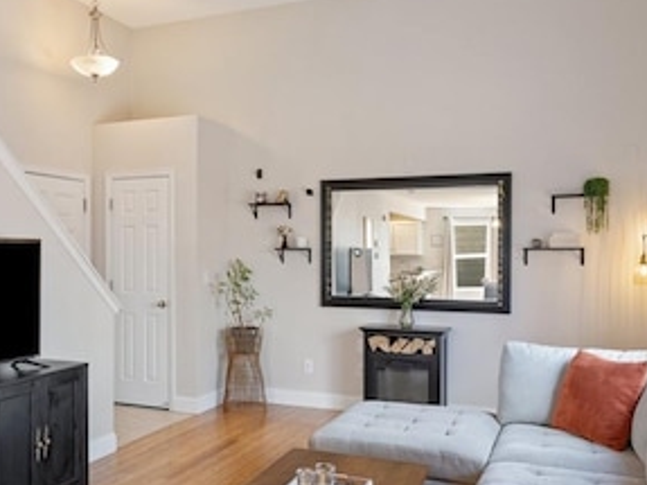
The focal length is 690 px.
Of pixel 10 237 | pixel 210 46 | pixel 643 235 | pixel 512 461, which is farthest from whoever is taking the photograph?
pixel 210 46

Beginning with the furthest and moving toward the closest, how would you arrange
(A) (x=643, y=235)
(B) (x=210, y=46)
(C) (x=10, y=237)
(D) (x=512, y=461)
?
1. (B) (x=210, y=46)
2. (A) (x=643, y=235)
3. (C) (x=10, y=237)
4. (D) (x=512, y=461)

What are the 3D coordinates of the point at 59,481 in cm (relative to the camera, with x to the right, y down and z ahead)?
(-139, 125, 341)

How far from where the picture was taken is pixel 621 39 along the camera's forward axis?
17.0 ft

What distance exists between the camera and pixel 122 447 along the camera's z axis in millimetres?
4512

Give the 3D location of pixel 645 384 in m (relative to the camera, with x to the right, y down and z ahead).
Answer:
(1.46, 0.66, 3.35)

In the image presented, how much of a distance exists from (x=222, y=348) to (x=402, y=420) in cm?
276

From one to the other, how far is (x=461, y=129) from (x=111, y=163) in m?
2.94

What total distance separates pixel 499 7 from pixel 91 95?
11.2 ft

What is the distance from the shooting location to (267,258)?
239 inches

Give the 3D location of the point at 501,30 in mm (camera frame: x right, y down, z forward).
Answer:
(1310, -1599, 5472)

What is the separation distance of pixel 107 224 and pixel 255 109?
1.67 m

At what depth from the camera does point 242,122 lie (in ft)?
20.1

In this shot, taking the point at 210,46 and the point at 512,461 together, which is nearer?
the point at 512,461

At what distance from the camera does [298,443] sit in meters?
4.78

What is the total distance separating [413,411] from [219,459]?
4.41 feet

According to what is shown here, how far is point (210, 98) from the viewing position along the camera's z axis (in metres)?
6.21

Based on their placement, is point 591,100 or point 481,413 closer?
point 481,413

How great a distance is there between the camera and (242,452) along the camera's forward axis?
14.8 ft

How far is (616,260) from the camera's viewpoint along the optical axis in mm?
5162

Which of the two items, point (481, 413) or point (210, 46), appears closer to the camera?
point (481, 413)

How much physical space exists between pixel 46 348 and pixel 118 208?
2.18m

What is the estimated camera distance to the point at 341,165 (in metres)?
5.86
